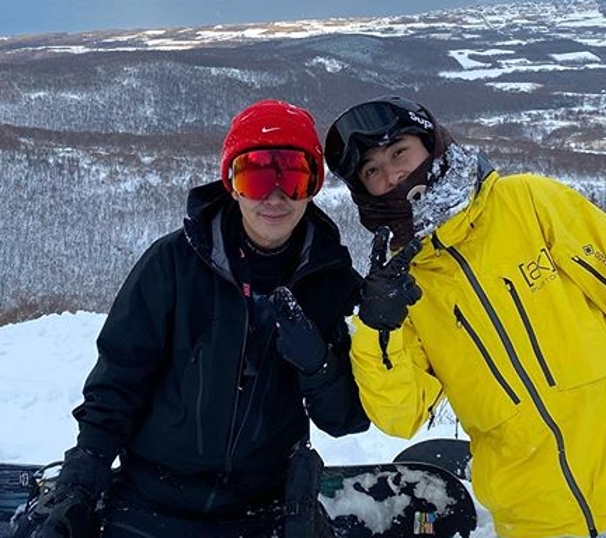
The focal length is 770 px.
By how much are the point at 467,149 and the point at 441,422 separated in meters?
3.30

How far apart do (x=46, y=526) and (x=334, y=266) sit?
1276mm

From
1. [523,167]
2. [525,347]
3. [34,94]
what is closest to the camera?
[525,347]

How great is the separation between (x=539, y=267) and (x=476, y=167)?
36cm

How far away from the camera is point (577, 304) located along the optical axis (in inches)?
92.2

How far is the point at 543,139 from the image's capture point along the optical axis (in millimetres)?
57003

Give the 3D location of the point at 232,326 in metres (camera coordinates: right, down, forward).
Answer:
(-0.24, 0.19, 2.57)

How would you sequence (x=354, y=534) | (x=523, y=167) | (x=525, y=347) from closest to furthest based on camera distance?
1. (x=525, y=347)
2. (x=354, y=534)
3. (x=523, y=167)

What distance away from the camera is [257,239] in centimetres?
258

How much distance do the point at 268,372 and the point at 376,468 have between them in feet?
3.17

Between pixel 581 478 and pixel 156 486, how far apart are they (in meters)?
1.40

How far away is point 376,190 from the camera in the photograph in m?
2.42

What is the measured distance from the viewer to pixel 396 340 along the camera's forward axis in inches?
90.2

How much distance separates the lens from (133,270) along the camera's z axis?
8.98 feet

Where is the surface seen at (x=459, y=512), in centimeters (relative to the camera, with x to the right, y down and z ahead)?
(64, 99, 309)

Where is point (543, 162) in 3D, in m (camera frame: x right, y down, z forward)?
(13.73, -6.08, 43.70)

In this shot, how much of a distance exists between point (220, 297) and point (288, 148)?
546 millimetres

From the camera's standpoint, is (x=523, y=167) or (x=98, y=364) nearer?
(x=98, y=364)

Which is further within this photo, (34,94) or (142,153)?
(34,94)

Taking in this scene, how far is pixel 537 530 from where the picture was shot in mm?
2390

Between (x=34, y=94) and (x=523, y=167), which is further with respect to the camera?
(x=34, y=94)

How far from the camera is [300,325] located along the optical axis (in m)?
2.37

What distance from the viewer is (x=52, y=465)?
10.2ft
